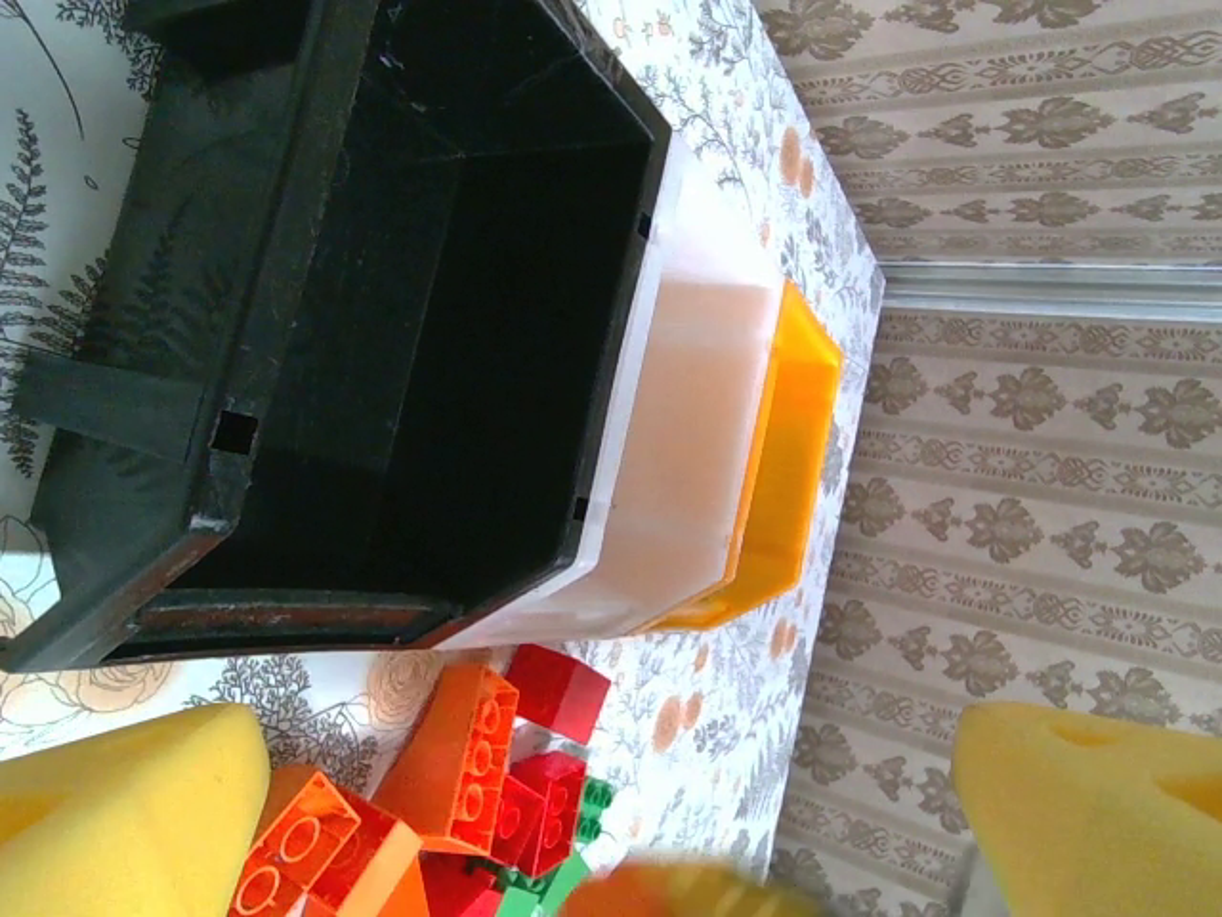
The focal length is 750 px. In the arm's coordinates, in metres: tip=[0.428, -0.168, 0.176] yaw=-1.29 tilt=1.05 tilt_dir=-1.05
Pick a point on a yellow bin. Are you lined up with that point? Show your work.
Yellow bin: at (778, 495)
Going straight down, the gripper lands at: (47, 532)
Error right in the picture ≈ 0.336 m
Error up in the picture ≈ -0.071 m (measured parallel to the ground, though from here the point appears above the landing spot)
Picture right, in the arm's axes = (cos(yaw), sin(yaw)) = (cos(-1.29), sin(-1.29)) = (0.277, -0.961)
Picture up, in the arm's axes = (-sin(yaw), cos(yaw)) = (0.961, 0.277)
Move = error right * picture right + error up * picture up = 0.336 * (0.277, -0.961) + (-0.071) * (0.961, 0.277) = (0.025, -0.343) m
Goal = tip + move = (0.428, -0.168) + (0.025, -0.343) = (0.453, -0.511) m
Length of the move = sqrt(0.025^2 + (-0.343)^2) = 0.344 m
Lined up (within 0.02 m)? 0.344 >= 0.02, so no
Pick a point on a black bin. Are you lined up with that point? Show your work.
Black bin: at (329, 405)
Going straight down, the gripper lands at: (47, 532)
Error right in the picture ≈ 0.079 m
Error up in the picture ≈ 0.019 m
Picture right, in the arm's axes = (cos(yaw), sin(yaw)) = (cos(-1.29), sin(-1.29)) = (0.277, -0.961)
Picture up, in the arm's axes = (-sin(yaw), cos(yaw)) = (0.961, 0.277)
Move = error right * picture right + error up * picture up = 0.079 * (0.277, -0.961) + 0.019 * (0.961, 0.277) = (0.040, -0.071) m
Goal = tip + move = (0.428, -0.168) + (0.040, -0.071) = (0.468, -0.239) m
Length of the move = sqrt(0.040^2 + (-0.071)^2) = 0.081 m
Lined up (within 0.02 m)? 0.081 >= 0.02, so no
